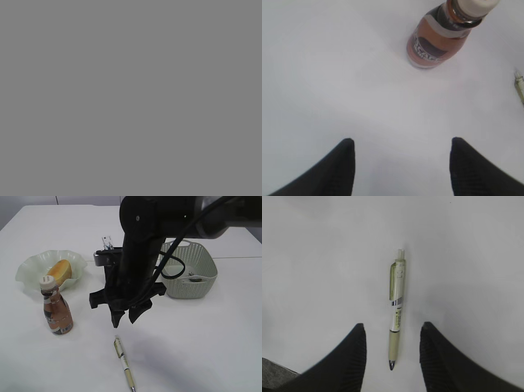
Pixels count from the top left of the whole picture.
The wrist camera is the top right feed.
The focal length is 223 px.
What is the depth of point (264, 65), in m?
0.283
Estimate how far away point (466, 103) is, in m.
0.329
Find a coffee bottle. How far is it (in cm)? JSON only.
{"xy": [444, 37], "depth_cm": 22.2}
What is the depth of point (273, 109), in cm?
28.0
